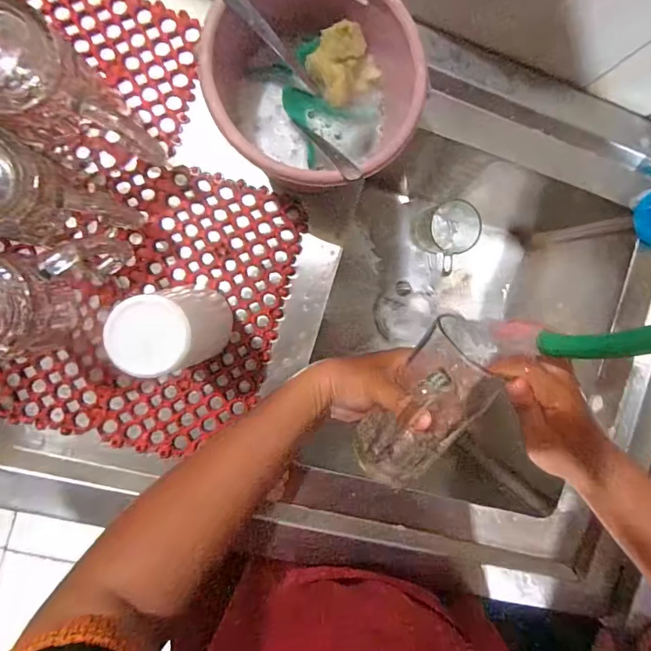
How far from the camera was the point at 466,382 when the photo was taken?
435 millimetres

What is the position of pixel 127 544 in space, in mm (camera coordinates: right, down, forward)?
(-148, 164, 352)

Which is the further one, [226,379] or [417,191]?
[417,191]

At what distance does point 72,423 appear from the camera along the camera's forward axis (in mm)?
476

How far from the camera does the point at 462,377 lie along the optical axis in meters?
0.435

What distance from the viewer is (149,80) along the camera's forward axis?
1.490 feet

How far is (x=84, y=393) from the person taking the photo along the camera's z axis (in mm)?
474

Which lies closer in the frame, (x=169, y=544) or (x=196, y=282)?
(x=169, y=544)

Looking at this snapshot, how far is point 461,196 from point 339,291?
271mm

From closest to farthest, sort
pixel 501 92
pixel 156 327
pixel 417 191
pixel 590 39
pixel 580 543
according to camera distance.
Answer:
1. pixel 156 327
2. pixel 590 39
3. pixel 501 92
4. pixel 580 543
5. pixel 417 191

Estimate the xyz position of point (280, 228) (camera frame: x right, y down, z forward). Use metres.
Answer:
(-0.048, -0.105, 0.477)

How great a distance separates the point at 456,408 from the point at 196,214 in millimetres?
336

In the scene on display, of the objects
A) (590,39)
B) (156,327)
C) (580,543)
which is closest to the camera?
(156,327)

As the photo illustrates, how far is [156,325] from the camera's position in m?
0.325

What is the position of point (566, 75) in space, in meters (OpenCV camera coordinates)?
(0.268, -0.278, 0.457)

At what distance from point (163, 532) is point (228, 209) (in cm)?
30.7

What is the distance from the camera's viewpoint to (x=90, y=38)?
17.47 inches

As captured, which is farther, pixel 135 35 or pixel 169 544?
pixel 135 35

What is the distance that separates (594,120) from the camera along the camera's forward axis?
0.488 meters

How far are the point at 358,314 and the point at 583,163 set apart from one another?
1.409 ft

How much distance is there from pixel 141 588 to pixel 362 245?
0.602 m

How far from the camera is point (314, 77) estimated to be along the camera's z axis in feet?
1.300

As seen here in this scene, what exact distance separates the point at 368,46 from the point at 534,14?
0.642ft
